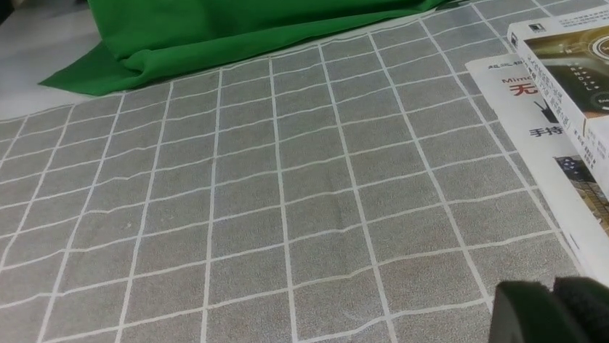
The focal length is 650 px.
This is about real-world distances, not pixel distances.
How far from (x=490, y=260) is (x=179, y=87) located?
0.318 meters

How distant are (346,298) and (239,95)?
0.241 metres

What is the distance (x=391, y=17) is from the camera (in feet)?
1.850

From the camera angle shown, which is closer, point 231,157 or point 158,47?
point 231,157

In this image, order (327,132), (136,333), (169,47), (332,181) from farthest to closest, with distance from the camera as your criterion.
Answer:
(169,47), (327,132), (332,181), (136,333)

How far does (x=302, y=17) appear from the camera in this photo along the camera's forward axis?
23.01 inches

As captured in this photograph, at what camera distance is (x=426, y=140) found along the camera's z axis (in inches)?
15.63

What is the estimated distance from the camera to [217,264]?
340 millimetres

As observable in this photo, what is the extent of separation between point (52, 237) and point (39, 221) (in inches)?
0.92

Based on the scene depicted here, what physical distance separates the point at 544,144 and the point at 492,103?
0.193ft

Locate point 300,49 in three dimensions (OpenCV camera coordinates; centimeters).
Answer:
(-0.3, -10.2, 54.9)

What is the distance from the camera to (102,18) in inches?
21.40

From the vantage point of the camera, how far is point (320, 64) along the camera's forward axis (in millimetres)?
518

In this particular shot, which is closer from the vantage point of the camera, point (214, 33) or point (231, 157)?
point (231, 157)

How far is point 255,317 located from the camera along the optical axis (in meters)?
0.304

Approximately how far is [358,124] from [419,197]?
95mm

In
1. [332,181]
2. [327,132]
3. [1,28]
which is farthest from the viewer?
[1,28]

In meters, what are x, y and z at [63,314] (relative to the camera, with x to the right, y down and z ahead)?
(-0.122, 0.072, 0.333)

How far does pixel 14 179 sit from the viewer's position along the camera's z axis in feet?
1.510

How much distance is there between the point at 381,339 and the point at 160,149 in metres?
0.237

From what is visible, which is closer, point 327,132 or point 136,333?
point 136,333

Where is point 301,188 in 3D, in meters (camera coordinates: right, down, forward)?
(-0.002, 0.010, 0.383)

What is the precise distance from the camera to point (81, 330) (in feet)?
1.050
